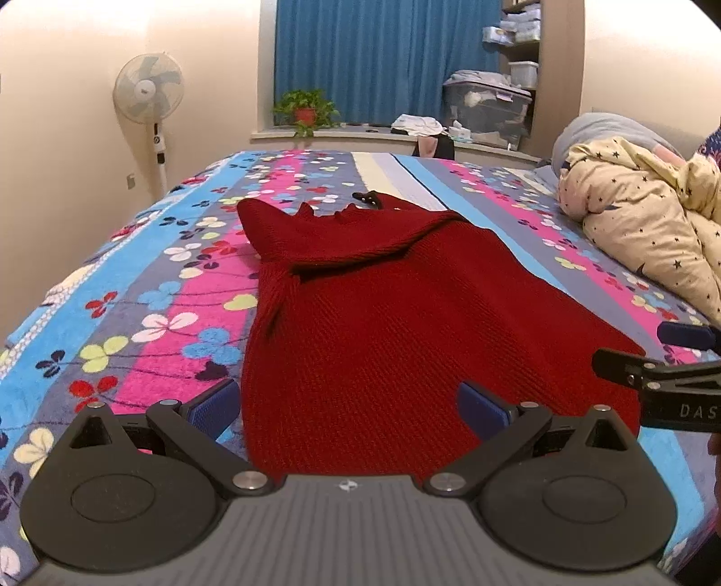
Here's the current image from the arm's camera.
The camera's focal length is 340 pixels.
[request] Find the real distance, not the image one, between the potted plant at (307, 108) and the standing fan at (151, 104).
[reply] Roughly 1.01 metres
[request] What's the z-distance of the dark red knitted sweater at (383, 325) from the camera?
[reply] Roughly 0.38 metres
[request] Given the potted plant at (307, 108) and the standing fan at (151, 104), return the one farther from the camera.
[reply] The potted plant
[request] How far from the camera would you say pixel (216, 278) is?
[reply] Roughly 0.47 metres
